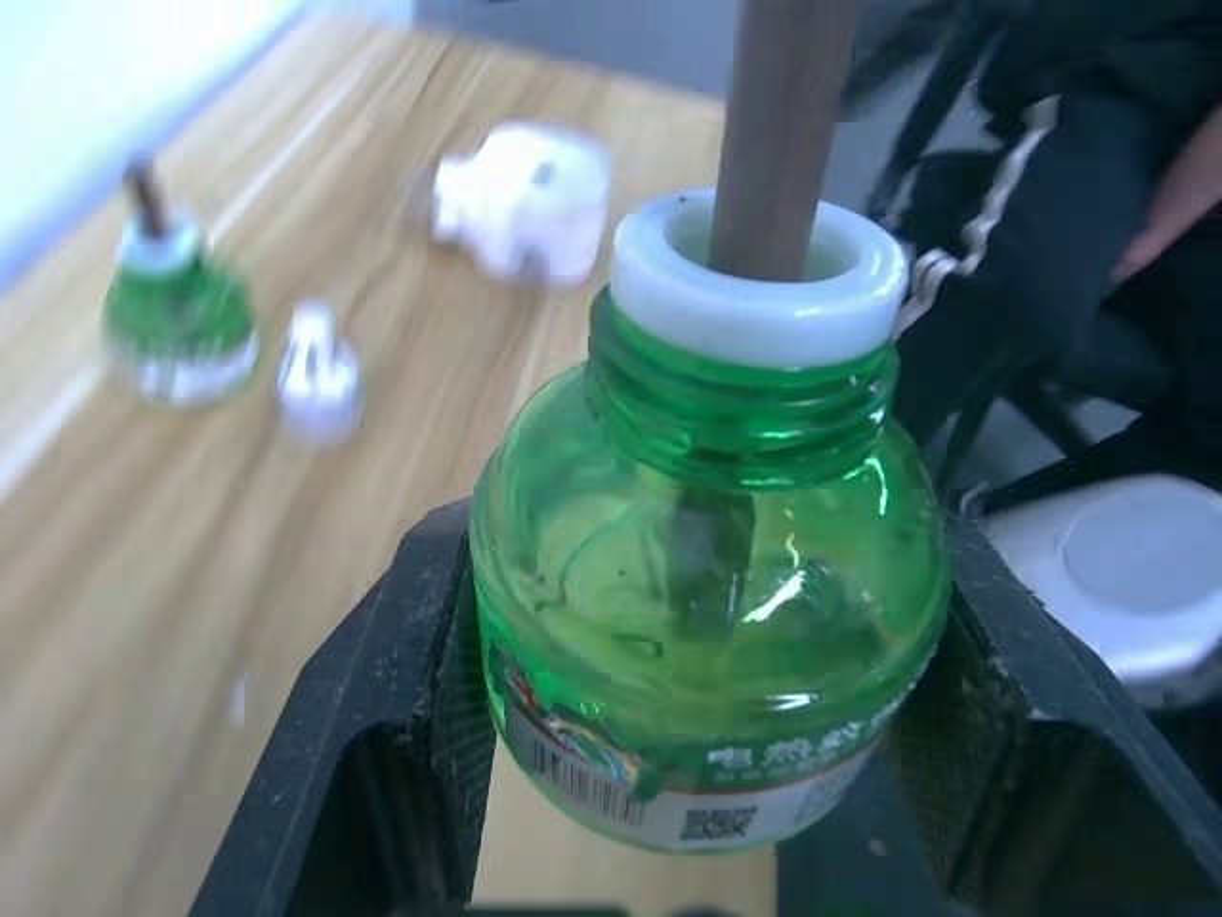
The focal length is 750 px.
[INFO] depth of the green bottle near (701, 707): 5.9 cm
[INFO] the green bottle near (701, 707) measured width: 4.2 cm
